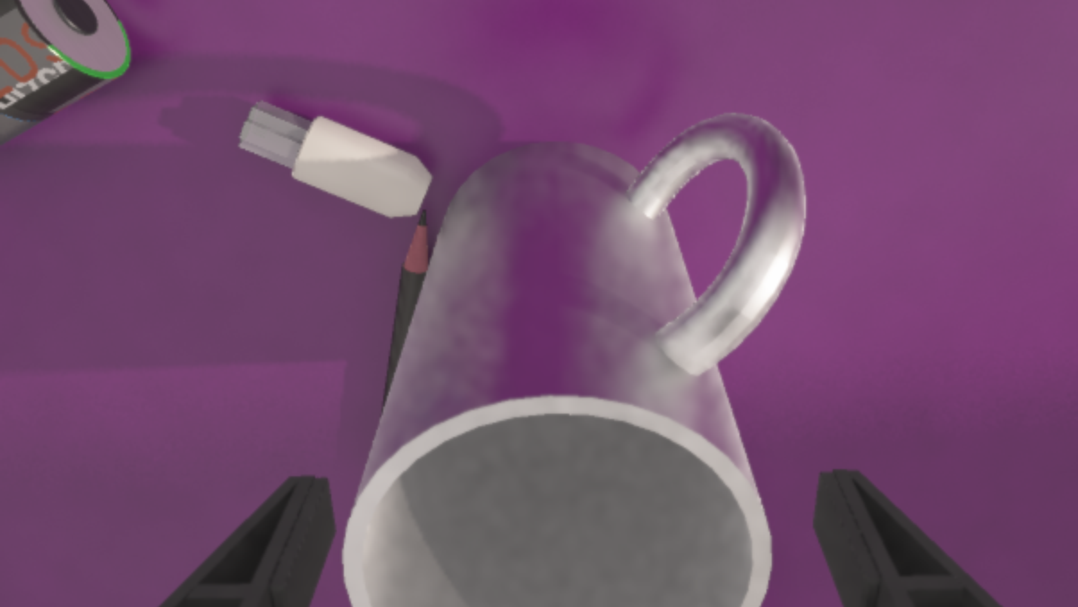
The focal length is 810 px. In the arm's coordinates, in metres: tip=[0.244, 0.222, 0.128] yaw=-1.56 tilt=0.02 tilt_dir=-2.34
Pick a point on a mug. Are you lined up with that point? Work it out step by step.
Mug: pixel (586, 337)
Where the gripper would land: (564, 174)
Error right in the image ≈ 0.003 m
Error up in the image ≈ 0.008 m (measured in the arm's xy plane; from this camera angle, the point appears below the landing spot)
Image right, in the arm's axes = (cos(yaw), sin(yaw)) = (cos(-1.56), sin(-1.56)) = (0.011, -1.000)
Image up, in the arm's axes = (-sin(yaw), cos(yaw)) = (1.000, 0.011)
Move = error right × image right + error up × image up = 0.003 × (0.011, -1.000) + 0.008 × (1.000, 0.011) = (0.008, -0.003) m
New position = tip + move = (0.244, 0.222) + (0.008, -0.003) = (0.252, 0.219) m
Length of the move = √(0.008² + (-0.003)²) = 0.009 m
Lined up (within 0.02 m)? 0.009 < 0.02, so yes
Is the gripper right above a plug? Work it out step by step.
Plug: pixel (337, 160)
Where the gripper would land: (564, 174)
Error right in the image ≈ -0.058 m
Error up in the image ≈ 0.009 m
Image right, in the arm's axes = (cos(yaw), sin(yaw)) = (cos(-1.56), sin(-1.56)) = (0.011, -1.000)
Image up, in the arm's axes = (-sin(yaw), cos(yaw)) = (1.000, 0.011)
Move = error right × image right + error up × image up = -0.058 × (0.011, -1.000) + 0.009 × (1.000, 0.011) = (0.008, 0.058) m
New position = tip + move = (0.244, 0.222) + (0.008, 0.058) = (0.252, 0.280) m
Length of the move = √(0.008² + 0.058²) = 0.059 m
Lined up (within 0.02 m)? 0.059 ≥ 0.02, so no
